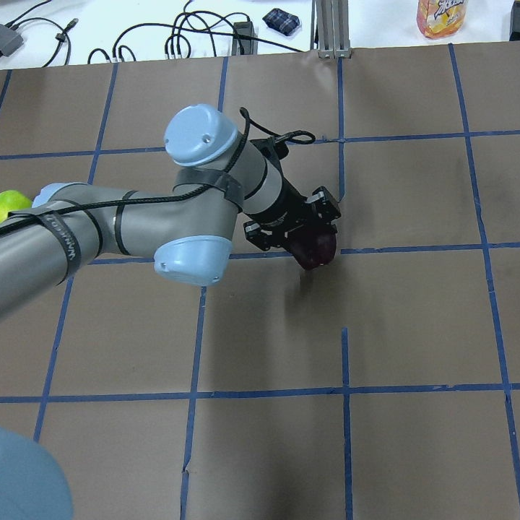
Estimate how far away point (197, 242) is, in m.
0.53
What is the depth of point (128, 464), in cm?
75.8
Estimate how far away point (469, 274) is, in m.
0.86
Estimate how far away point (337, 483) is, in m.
0.73
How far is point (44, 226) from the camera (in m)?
0.47
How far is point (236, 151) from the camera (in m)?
0.57
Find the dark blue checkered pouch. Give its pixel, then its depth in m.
(279, 20), 1.211 m
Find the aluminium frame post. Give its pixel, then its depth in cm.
(334, 40), 102.6 cm
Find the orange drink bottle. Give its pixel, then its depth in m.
(435, 19), 1.146 m
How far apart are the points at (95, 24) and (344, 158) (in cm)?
80.0
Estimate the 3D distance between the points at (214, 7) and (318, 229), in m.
0.80
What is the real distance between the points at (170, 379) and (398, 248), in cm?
43.5
